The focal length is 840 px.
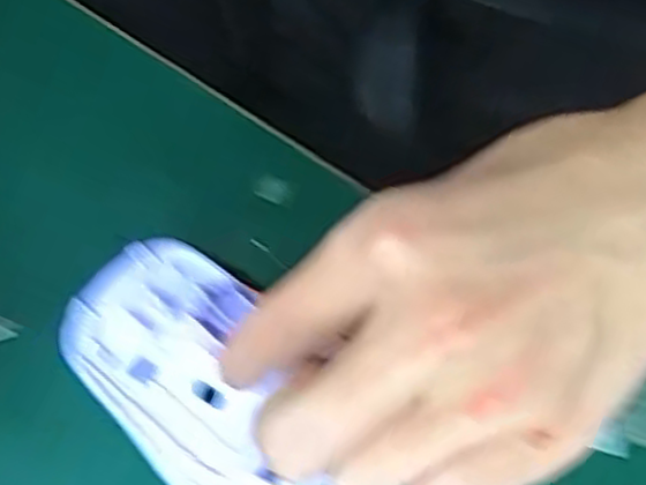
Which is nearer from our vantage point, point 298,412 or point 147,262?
point 298,412

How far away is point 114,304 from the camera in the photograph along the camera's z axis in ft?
0.872

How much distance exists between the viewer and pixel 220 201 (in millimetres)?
339

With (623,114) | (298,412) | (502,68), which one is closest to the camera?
(298,412)

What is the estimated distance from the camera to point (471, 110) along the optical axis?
1.310 ft

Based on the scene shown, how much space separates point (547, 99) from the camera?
0.402 meters

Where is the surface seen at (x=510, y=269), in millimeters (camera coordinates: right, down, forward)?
(43, 6, 193)

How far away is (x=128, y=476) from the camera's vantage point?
0.934ft

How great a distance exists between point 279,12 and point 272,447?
0.279 meters

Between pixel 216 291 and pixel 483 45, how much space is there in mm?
199

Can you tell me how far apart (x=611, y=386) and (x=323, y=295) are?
0.240 ft

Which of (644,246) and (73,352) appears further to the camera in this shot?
(73,352)

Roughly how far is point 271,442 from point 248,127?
0.180 m

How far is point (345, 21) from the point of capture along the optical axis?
40.8 centimetres

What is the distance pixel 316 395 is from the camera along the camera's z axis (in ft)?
0.630

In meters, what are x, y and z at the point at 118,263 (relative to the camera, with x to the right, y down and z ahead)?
(-0.066, 0.007, 0.268)

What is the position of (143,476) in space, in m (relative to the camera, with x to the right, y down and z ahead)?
(-0.062, 0.080, 0.285)

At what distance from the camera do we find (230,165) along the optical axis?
13.48 inches

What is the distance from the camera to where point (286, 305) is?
21.2cm

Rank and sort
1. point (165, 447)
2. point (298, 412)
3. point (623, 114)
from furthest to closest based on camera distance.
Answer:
point (165, 447) → point (623, 114) → point (298, 412)

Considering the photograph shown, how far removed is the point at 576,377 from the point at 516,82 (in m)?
0.229

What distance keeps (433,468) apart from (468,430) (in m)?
0.012

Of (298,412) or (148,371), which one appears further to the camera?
(148,371)
